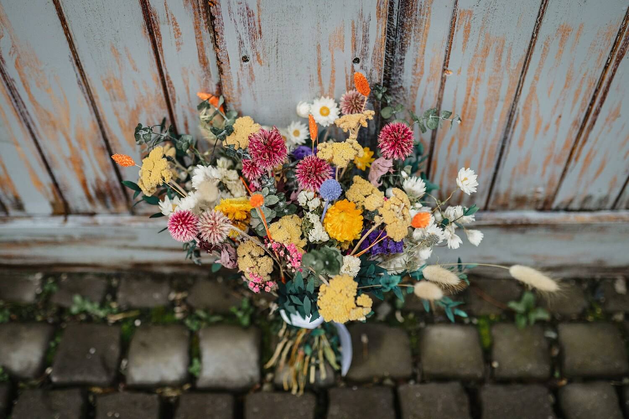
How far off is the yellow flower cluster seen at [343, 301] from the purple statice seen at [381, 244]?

77 millimeters

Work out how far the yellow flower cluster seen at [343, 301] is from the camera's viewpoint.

496 millimeters

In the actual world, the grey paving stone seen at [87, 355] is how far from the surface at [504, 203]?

578 millimeters

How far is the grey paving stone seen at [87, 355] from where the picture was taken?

767 millimeters

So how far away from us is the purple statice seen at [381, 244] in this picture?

545 millimeters

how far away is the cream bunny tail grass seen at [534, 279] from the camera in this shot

561 millimeters

